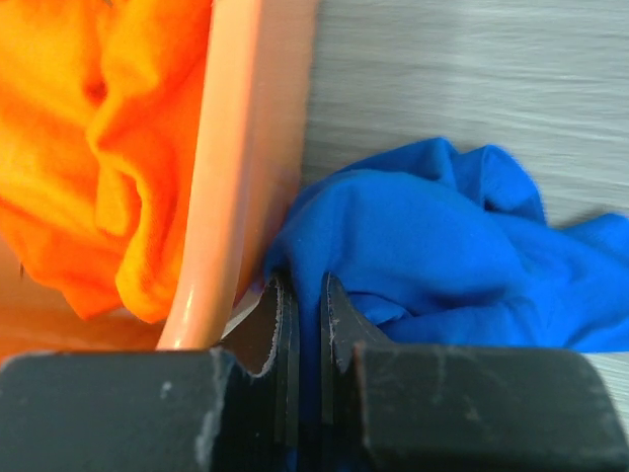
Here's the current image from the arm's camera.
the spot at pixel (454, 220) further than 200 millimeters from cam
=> No.
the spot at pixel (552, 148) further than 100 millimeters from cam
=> Yes.
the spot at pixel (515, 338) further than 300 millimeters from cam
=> No.
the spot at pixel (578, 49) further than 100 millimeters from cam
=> Yes.
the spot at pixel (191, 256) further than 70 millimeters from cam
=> Yes.
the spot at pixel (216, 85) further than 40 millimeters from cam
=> Yes.
